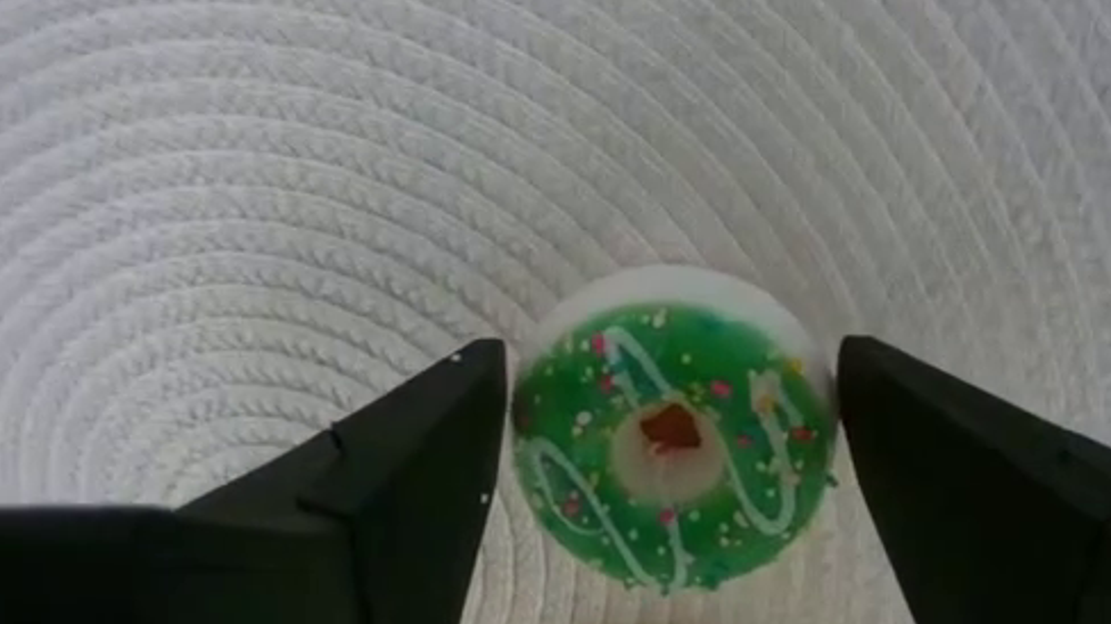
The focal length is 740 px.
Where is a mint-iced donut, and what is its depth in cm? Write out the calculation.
Position in the image: (675, 420)
Edge pixels: (513, 429), (834, 429)
Apparent size = 834 - 513 = 321 px
Actual size ~ 4.3 cm
Depth = focal length * actual size / apparent size = 740 * 4.3 / 321 = 9.9 cm
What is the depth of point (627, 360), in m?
0.094
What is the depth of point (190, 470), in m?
0.128
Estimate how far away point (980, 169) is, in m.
0.103
